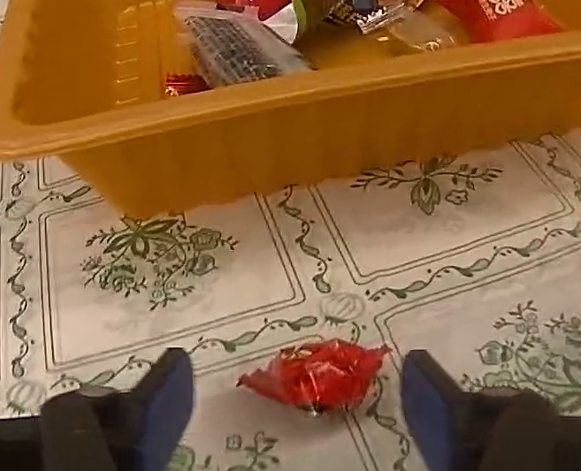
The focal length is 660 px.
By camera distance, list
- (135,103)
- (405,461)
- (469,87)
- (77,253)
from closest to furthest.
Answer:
1. (405,461)
2. (469,87)
3. (77,253)
4. (135,103)

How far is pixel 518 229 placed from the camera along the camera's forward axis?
0.214 meters

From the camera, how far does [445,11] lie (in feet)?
0.943

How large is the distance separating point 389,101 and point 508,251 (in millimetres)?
63

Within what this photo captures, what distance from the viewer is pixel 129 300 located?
0.682ft

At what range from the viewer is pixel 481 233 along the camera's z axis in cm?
21.4

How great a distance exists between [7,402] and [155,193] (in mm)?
84

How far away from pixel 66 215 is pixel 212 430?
108 mm

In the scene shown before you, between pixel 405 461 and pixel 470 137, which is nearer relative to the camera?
pixel 405 461

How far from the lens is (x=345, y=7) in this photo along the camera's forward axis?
276 mm

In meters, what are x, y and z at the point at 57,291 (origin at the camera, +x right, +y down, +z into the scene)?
(-0.079, 0.019, 0.213)

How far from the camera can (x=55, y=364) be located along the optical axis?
0.193m

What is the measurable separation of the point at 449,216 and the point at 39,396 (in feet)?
0.478

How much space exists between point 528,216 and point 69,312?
6.19 inches

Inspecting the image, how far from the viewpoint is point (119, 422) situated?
0.314 ft

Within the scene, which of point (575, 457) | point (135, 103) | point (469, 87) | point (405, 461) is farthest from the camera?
point (135, 103)

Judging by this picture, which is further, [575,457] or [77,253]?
[77,253]

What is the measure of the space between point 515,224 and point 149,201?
0.409ft

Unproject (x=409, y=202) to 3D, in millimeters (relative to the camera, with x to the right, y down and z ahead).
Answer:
(41, -11, 226)

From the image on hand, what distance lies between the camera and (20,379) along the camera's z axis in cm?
18.9

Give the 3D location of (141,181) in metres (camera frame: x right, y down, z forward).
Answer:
(-0.048, -0.017, 0.210)

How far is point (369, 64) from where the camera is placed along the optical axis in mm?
179
